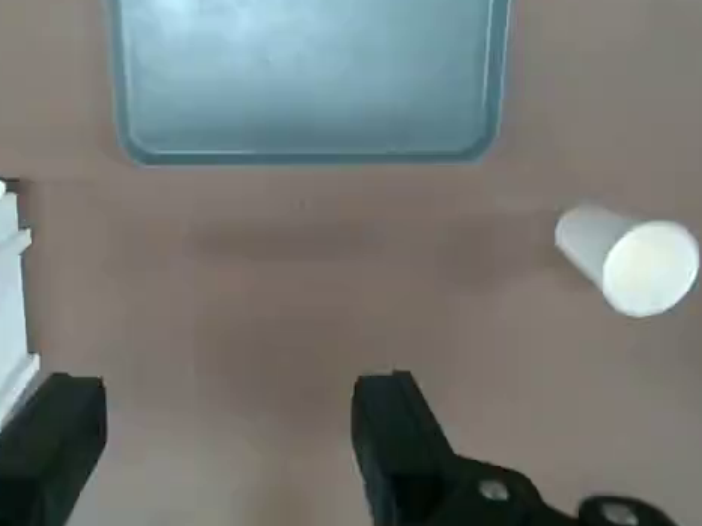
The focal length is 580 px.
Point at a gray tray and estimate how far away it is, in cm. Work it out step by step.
Location: (307, 18)
Edge pixels: (111, 18), (507, 18)
Span in pixels = 507 - 111 = 396 px
Physical span ≈ 35.3 cm
Depth = focal length × physical span / span in pixels = 580 × 35.3 / 396 = 51.7 cm
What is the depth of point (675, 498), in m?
0.653
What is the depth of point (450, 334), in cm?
59.6
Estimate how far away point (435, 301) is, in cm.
58.6
